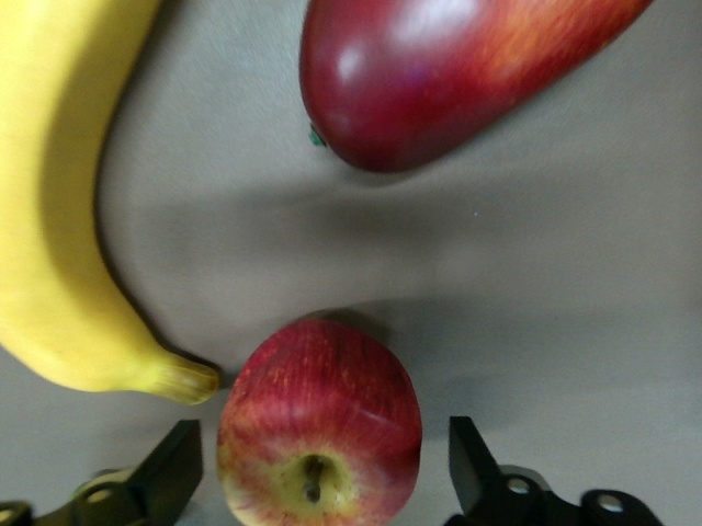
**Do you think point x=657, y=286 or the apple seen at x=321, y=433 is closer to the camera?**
The apple seen at x=321, y=433 is in front.

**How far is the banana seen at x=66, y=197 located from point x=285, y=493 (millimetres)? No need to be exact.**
Looks like 120 mm.

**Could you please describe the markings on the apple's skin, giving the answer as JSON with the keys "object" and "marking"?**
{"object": "apple", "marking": "red skin with yellowish streaks and speckles"}

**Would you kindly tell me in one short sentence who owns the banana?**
I'm sorry, but I can't tell who owns the banana from the photo.

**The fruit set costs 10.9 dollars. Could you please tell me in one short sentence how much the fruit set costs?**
The fruit set costs 10.9 dollars.

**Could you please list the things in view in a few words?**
Banana, apple, glossy red elongated fruit, black gripper fingers.

